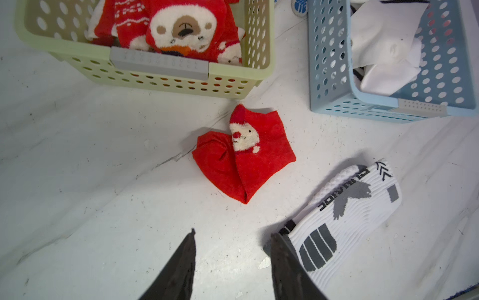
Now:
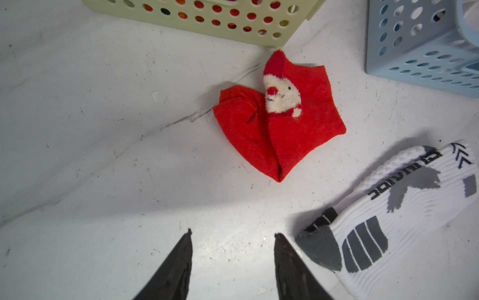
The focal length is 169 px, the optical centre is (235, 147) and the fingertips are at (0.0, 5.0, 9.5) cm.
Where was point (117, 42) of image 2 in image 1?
[115, 105]
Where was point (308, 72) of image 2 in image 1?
[264, 116]
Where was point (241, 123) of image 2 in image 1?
[214, 161]
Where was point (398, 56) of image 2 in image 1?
[327, 103]
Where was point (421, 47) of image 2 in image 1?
[338, 100]
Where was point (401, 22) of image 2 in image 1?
[326, 78]
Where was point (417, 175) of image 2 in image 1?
[353, 188]
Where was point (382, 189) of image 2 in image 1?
[328, 202]
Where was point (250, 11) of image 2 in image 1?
[215, 83]
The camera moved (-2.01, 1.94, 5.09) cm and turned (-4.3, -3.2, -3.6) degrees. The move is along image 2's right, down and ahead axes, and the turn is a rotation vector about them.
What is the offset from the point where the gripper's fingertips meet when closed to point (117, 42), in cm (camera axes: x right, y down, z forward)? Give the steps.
In image 1: (115, 105)
Lens distortion: small, but non-square pixels can throw off triangulation
Estimated depth ≈ 15.9 cm
Right of the camera ≈ -11.2 cm
Down from the camera ≈ -9.3 cm
From the fingertips = (right, down, depth) - fingertips = (-11.2, -9.3, 15.9) - (0.0, 5.0, 9.5) = (-11.2, -14.3, 6.4) cm
Between the fingers? no
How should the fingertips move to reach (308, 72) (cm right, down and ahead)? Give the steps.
In image 1: (264, 116)
Lens distortion: small, but non-square pixels can throw off triangulation
Estimated depth ≈ 17.2 cm
Right of the camera ≈ 7.4 cm
Down from the camera ≈ -7.2 cm
From the fingertips = (right, down, depth) - fingertips = (7.4, -7.2, 17.2) - (0.0, 5.0, 9.5) = (7.4, -12.2, 7.7) cm
Between the fingers? no
